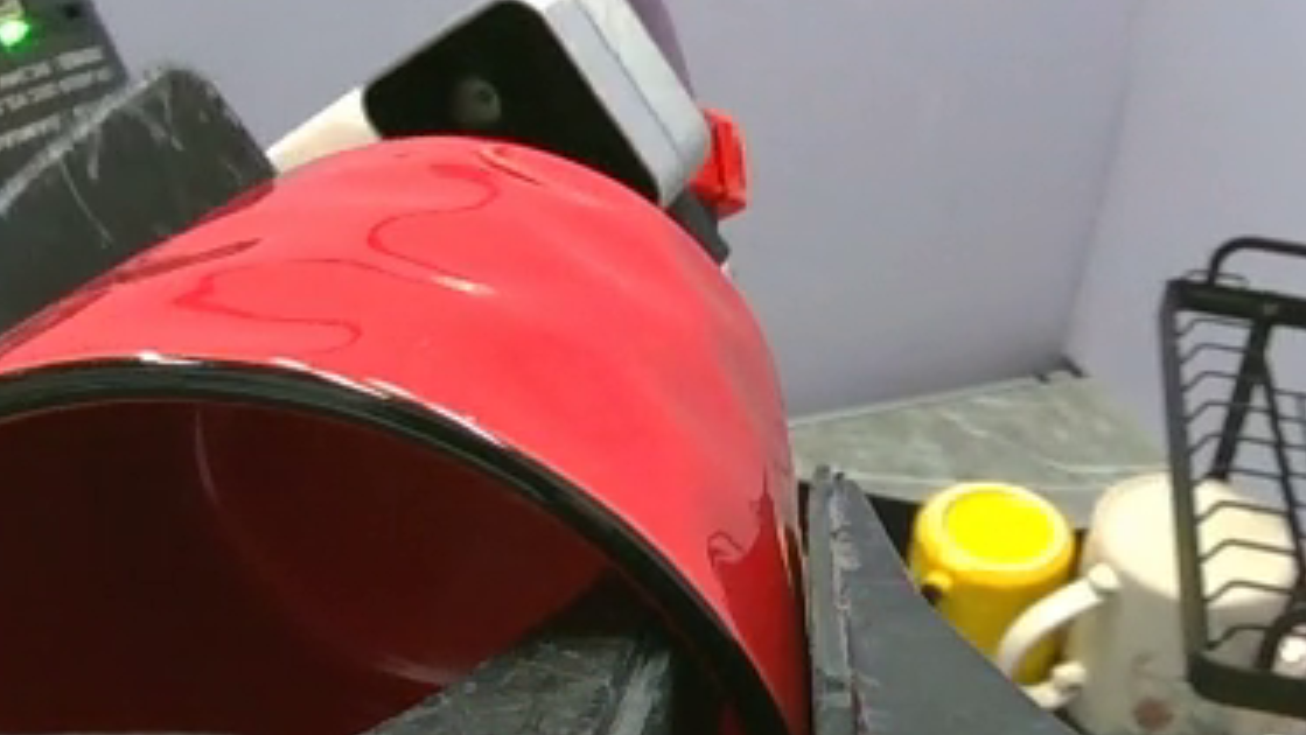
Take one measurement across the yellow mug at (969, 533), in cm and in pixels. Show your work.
Real size ≈ 7.7 cm
Endpoints: (933, 497), (1035, 599)
Size in pixels = √((1035 − 933)² + (599 − 497)²) = 144 px
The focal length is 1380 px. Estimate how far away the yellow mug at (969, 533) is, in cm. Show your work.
Distance from the camera = focal length × real size / size in pixels = 1380 × 7.7 / 144 = 73.8 cm
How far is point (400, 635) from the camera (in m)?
0.167
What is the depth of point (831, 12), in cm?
86.6
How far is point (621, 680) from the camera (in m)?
0.089
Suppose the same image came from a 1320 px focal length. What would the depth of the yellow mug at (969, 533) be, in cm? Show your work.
Distance from the camera = focal length × real size / size in pixels = 1320 × 7.7 / 144 = 70.6 cm
